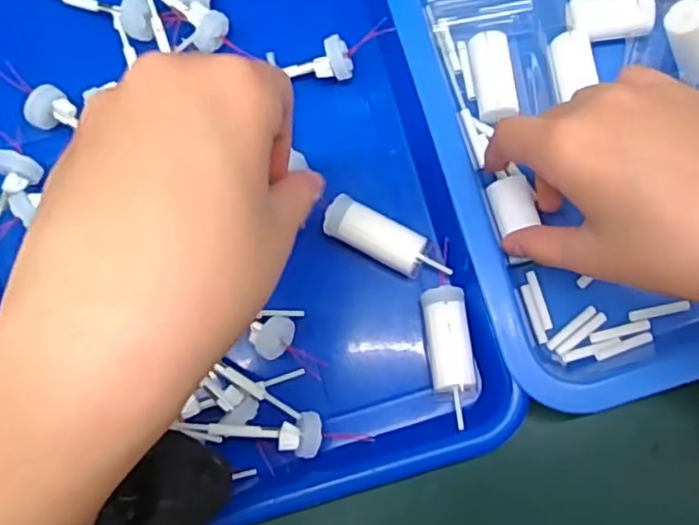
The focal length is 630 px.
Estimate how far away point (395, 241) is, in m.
0.298
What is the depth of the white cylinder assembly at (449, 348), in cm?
30.0
